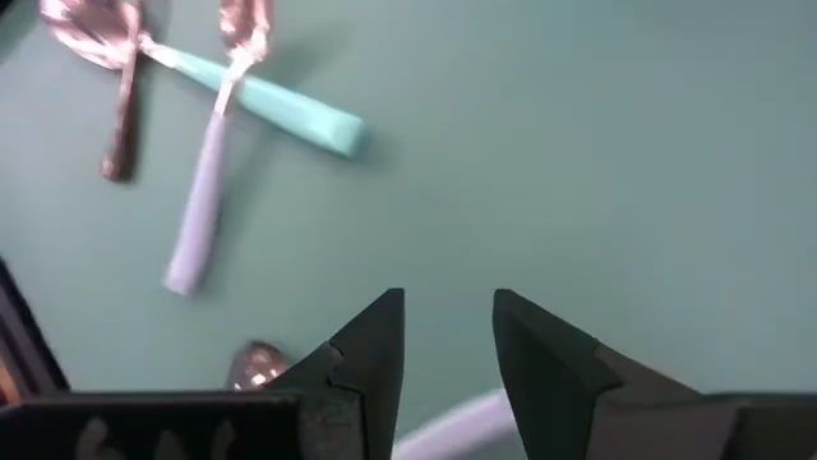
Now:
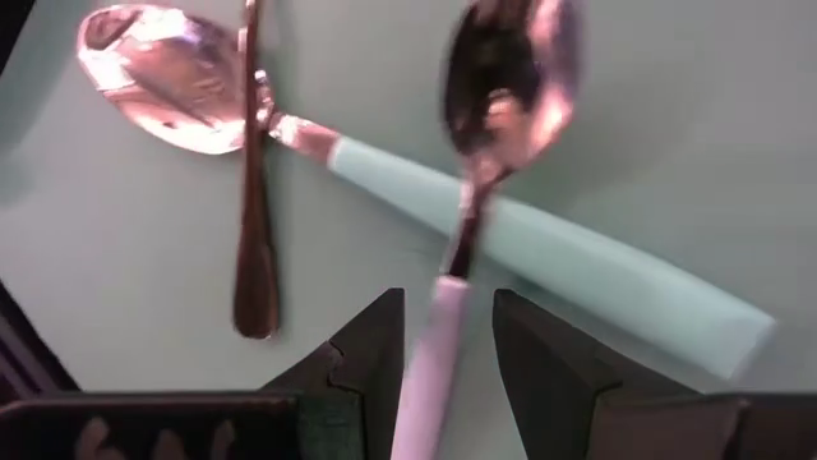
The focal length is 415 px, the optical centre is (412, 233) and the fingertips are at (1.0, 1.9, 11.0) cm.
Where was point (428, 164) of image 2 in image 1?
[219, 63]
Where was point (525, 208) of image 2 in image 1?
[259, 81]
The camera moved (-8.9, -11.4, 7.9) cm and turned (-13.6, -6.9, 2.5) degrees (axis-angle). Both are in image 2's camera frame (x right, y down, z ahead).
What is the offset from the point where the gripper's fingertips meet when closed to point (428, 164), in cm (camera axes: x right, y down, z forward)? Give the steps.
Same point in image 1: (219, 63)
Lens distortion: small
Corrected for the turn = (219, 63) rotated by (13.6, 6.9, -2.5) degrees = (246, -45)
Disparity in y = -45 − 164 = -209 px
Pixels from centre = -45 − 233 = -278 px
Depth = (focal length × move down − pixels from centre × move ahead) ÷ disparity = (415 × (-11.4) − (-278) × 7.9) ÷ (-209) = (-4731 − (-2196.2)) ÷ (-209) = -2534.8 ÷ (-209) = 12.1 cm
Right of the camera = (x − centre x) × depth ÷ focal length = (428 − 412) × 12.1 ÷ 415 = 0.5 cm
Down from the camera = (y − centre y) × depth ÷ focal length = (164 − 233) × 12.1 ÷ 415 = -2.0 cm
From the fingertips = (right, down, depth) − fingertips = (0.5, -2.0, 12.1) − (1.0, 1.9, 11.0) = (-0.5, -3.9, 1.1) cm
If I closed now, would that point be between the fingertips? no
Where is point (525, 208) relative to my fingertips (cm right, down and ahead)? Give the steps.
Same point in image 1: (259, 81)
Lens distortion: small
Corrected for the turn = (259, 81) rotated by (13.6, 6.9, -2.5) degrees = (290, -28)
Disparity in y = -28 − 208 = -236 px
Pixels from centre = -28 − 233 = -261 px
Depth = (focal length × move down − pixels from centre × move ahead) ÷ disparity = (415 × (-11.4) − (-261) × 7.9) ÷ (-236) = (-4731 − (-2061.9)) ÷ (-236) = -2669.1 ÷ (-236) = 11.3 cm
Right of the camera = (x − centre x) × depth ÷ focal length = (525 − 412) × 11.3 ÷ 415 = 3.1 cm
Down from the camera = (y − centre y) × depth ÷ focal length = (208 − 233) × 11.3 ÷ 415 = -0.7 cm
From the fingertips = (right, down, depth) − fingertips = (3.1, -0.7, 11.3) − (1.0, 1.9, 11.0) = (2.1, -2.6, 0.3) cm
If I closed now, would that point be between the fingertips? no
